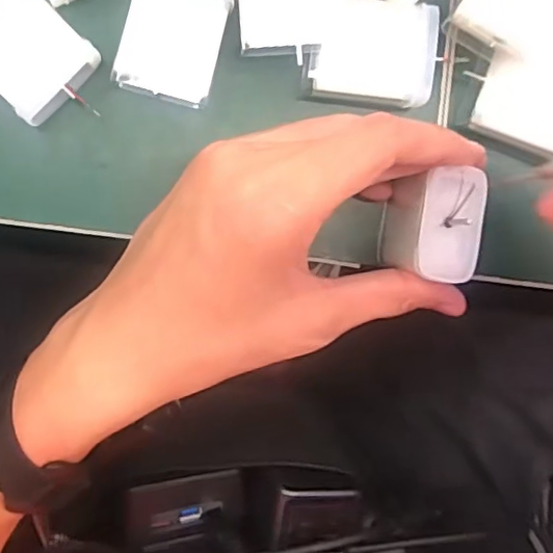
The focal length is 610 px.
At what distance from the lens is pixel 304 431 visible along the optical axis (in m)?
0.441

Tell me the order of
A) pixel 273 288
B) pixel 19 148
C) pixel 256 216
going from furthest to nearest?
pixel 19 148 → pixel 273 288 → pixel 256 216

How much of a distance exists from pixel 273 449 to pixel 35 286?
19.2cm

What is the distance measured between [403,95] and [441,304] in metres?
0.085

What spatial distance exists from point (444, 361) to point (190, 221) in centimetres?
30.4

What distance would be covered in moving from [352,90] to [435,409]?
0.903ft

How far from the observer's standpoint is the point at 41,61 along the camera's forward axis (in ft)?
0.755

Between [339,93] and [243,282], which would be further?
[339,93]

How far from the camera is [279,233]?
19.3 cm

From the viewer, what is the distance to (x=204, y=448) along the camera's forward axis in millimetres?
422

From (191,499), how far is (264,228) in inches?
9.53

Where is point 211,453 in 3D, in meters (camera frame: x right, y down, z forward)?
(-0.047, 0.115, 0.424)

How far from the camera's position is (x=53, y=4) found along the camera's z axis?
9.07 inches

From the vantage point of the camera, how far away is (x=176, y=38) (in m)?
0.239

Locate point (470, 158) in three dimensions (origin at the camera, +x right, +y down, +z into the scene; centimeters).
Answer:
(6.6, -4.3, 22.5)

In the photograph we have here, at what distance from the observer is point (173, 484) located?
37.1 cm

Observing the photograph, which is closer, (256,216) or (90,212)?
(256,216)

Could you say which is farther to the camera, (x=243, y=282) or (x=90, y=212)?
(x=90, y=212)

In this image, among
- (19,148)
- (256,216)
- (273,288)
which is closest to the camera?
(256,216)

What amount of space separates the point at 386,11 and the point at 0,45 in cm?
15.7

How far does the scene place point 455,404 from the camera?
46.2cm

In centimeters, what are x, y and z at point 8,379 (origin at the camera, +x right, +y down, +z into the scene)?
(-11.4, 4.3, 25.2)

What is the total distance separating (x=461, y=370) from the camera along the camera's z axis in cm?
46.2
